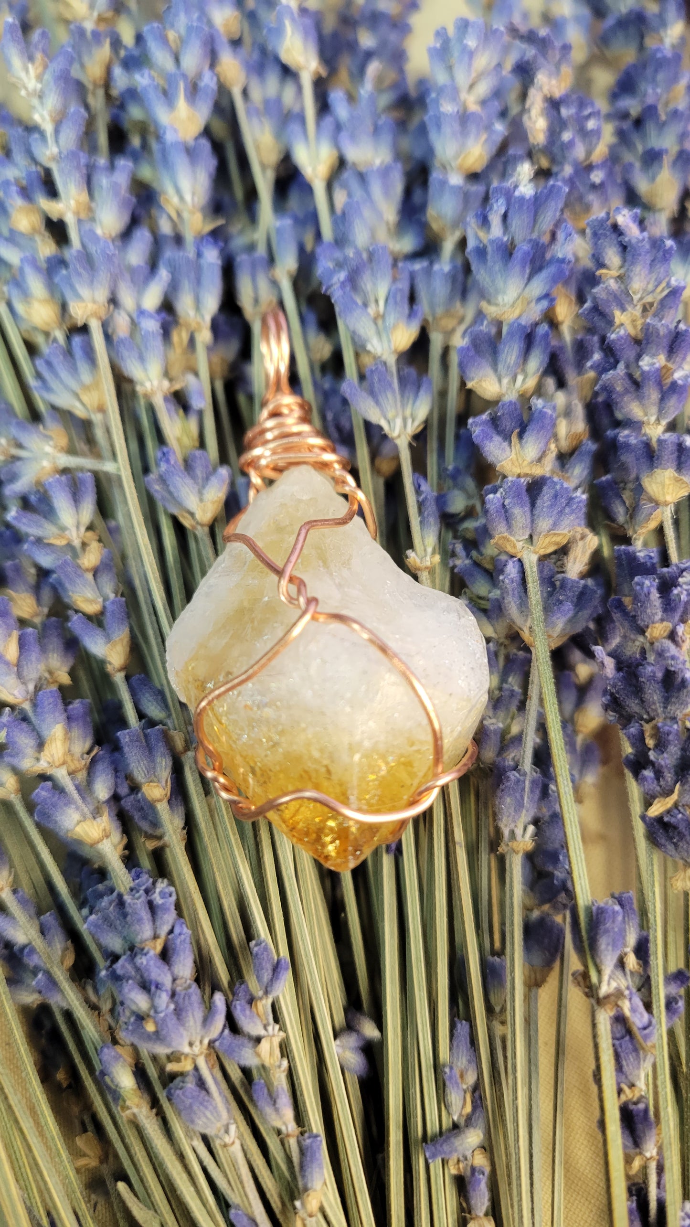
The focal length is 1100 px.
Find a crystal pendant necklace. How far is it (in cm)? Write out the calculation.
Location: (324, 649)
Opposite edges: (265, 320), (364, 855)
Apparent span = sqrt((364 - 265)^2 + (855 - 320)^2) = 544 px
Real span ≈ 5.1 cm
Depth = focal length * real span / apparent span = 1100 * 5.1 / 544 = 10.3 cm
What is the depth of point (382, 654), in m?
0.100
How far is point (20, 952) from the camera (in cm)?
11.5
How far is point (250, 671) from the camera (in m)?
0.100
